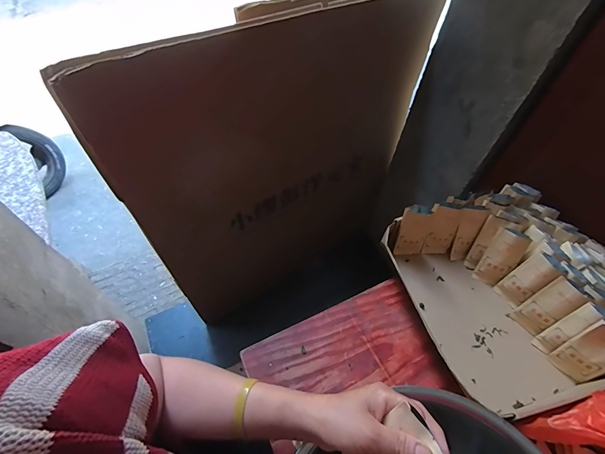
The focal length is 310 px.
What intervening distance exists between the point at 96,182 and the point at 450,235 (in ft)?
5.476

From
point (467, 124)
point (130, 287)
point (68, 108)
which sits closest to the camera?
point (68, 108)

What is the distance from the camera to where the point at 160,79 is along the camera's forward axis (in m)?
0.463

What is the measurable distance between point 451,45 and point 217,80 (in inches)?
19.31

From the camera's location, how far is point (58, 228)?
138.6 cm

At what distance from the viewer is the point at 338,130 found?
710 millimetres

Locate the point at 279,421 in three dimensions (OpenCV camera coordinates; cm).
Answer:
(-2.4, 20.1, 32.0)

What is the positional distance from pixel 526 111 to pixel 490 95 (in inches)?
2.84

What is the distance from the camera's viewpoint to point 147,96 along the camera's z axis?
477mm

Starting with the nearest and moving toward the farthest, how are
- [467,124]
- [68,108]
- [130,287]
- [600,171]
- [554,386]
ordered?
[68,108] → [554,386] → [600,171] → [467,124] → [130,287]

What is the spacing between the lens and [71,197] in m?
1.496

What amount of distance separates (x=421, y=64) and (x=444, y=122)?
0.146 metres

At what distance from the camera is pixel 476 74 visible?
0.616 metres

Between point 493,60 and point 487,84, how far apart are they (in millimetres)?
41

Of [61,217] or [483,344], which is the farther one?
[61,217]

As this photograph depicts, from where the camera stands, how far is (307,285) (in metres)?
1.151

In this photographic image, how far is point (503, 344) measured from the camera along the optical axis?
50.1 cm

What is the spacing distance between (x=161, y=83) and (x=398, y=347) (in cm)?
55.3

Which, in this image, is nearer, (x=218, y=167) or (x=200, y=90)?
(x=200, y=90)

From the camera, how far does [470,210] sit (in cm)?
53.7

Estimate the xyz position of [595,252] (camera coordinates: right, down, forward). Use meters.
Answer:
(0.478, 0.041, 0.501)

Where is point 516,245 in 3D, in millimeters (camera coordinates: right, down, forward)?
(357, 30, 514)

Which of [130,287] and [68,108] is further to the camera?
[130,287]
